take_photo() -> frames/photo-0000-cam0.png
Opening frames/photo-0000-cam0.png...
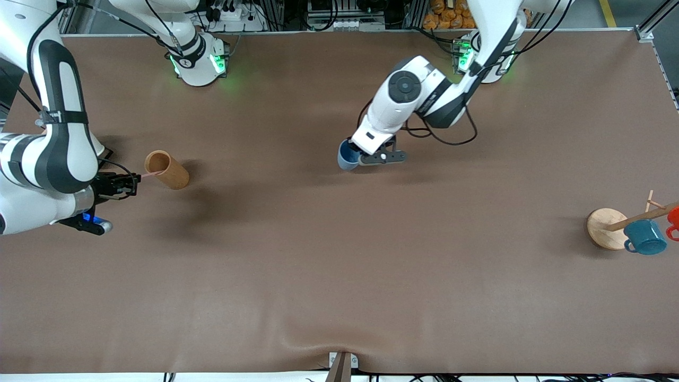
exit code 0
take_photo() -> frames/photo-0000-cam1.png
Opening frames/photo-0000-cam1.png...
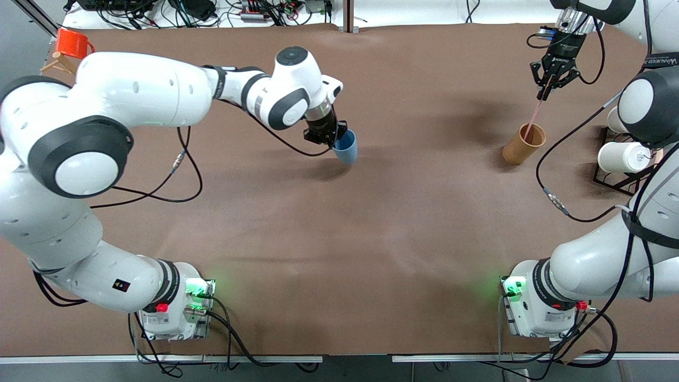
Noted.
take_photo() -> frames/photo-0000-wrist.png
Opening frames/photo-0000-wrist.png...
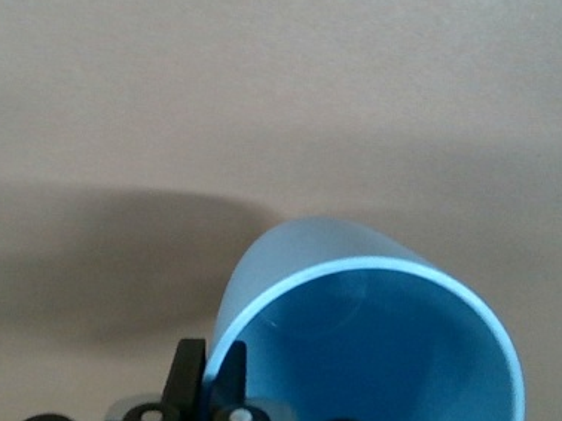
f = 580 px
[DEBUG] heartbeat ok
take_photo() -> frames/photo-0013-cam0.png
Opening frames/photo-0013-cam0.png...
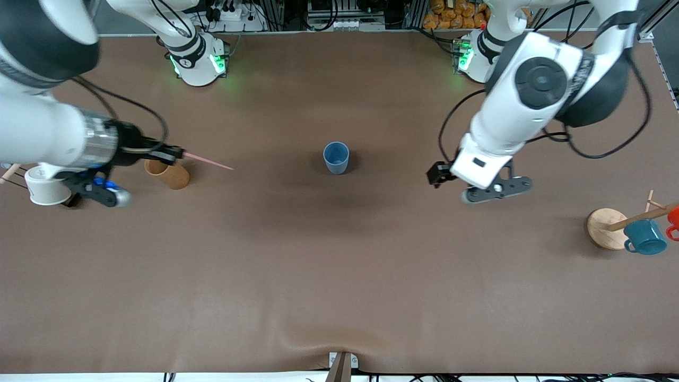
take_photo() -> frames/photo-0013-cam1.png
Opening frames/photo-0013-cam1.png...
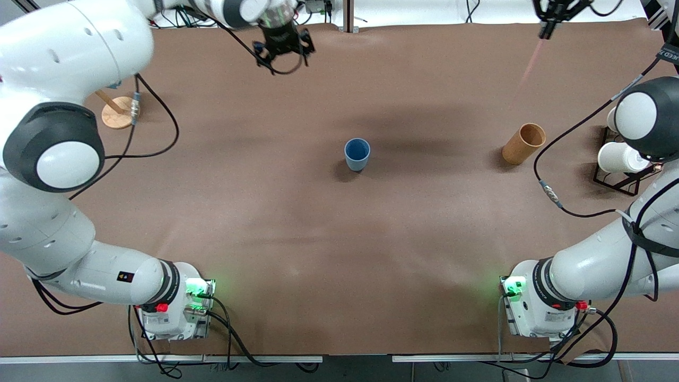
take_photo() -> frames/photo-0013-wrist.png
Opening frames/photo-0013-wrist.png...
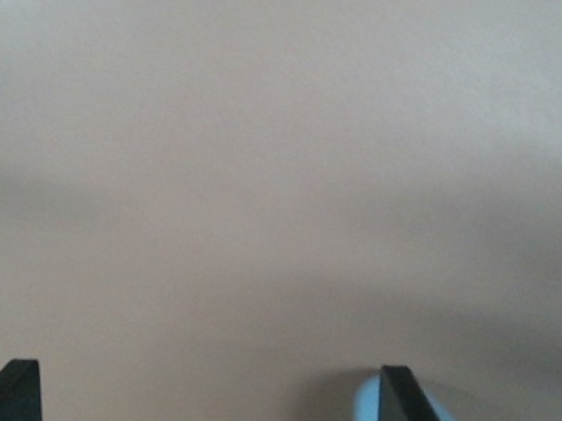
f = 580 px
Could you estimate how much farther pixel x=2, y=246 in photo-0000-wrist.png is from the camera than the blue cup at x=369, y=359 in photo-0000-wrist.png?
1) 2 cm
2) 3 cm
2)
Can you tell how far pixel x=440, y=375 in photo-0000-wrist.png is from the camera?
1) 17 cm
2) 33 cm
1)
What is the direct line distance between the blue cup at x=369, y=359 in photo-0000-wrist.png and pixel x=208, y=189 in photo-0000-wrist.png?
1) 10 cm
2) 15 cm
1)
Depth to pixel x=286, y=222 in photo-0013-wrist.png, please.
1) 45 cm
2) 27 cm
1)
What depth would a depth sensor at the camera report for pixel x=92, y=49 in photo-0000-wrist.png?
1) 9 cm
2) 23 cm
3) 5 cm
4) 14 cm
2)
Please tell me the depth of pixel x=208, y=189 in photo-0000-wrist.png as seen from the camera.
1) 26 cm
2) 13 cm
1)
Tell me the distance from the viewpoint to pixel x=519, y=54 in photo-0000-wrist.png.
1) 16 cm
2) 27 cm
2)
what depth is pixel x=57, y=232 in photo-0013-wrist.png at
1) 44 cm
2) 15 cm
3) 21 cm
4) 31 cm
1)
